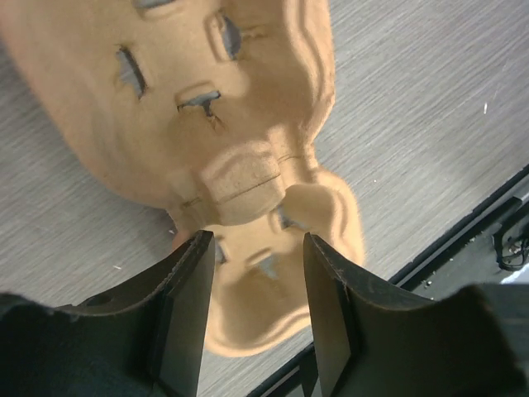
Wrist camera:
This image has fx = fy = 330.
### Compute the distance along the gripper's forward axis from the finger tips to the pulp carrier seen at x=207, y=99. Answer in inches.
1.9 inches

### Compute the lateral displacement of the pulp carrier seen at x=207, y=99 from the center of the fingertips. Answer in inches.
Left by 0.9 inches

